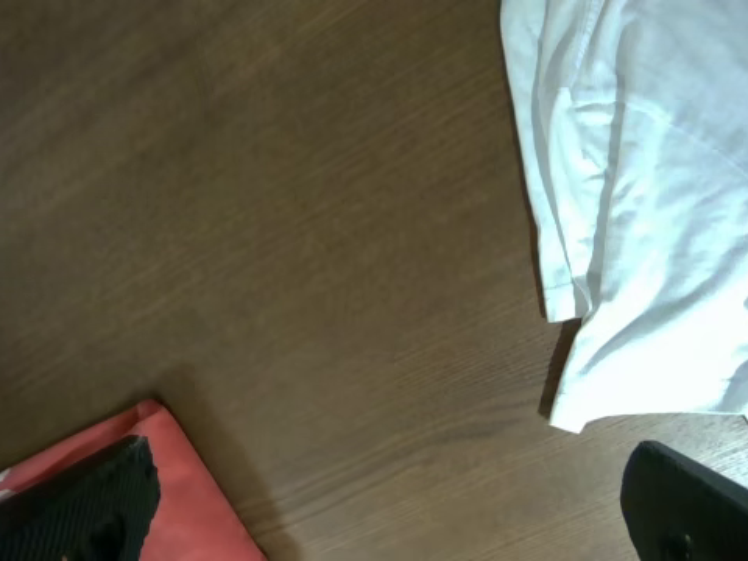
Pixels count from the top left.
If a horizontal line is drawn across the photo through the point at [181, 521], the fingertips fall above it.
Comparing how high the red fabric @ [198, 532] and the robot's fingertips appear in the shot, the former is lower.
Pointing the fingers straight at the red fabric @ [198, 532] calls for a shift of 138 mm left and 242 mm down.
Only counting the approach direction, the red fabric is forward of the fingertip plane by 178 mm.
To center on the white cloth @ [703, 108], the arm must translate right.
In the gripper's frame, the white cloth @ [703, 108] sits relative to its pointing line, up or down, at 41 mm up.
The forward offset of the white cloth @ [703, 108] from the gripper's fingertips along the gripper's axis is 228 mm.
